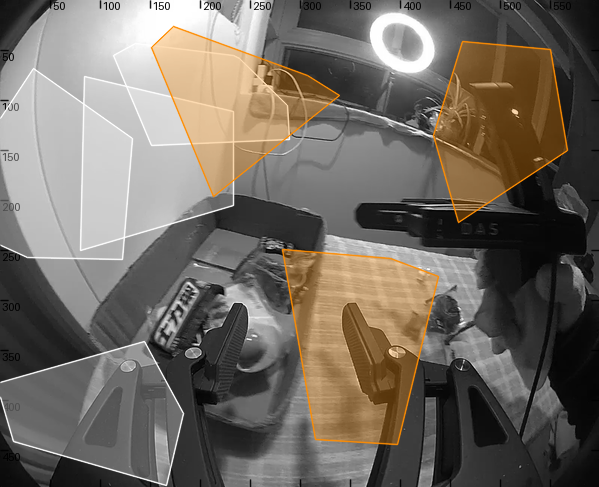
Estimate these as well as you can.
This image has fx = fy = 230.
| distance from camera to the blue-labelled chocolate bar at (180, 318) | 14.0 centimeters |
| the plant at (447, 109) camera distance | 58.0 centimeters |
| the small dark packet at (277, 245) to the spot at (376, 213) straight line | 18.8 centimeters |
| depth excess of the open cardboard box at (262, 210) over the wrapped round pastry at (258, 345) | 15.8 centimeters |
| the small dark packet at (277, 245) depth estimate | 31.6 centimeters |
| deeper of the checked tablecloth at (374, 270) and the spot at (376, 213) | the checked tablecloth at (374, 270) |
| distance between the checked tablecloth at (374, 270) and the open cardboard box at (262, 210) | 18.7 centimeters |
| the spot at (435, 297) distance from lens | 28.1 centimeters |
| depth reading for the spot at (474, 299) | 31.3 centimeters |
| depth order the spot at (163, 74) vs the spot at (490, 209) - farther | the spot at (163, 74) |
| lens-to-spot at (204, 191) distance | 50.3 centimeters |
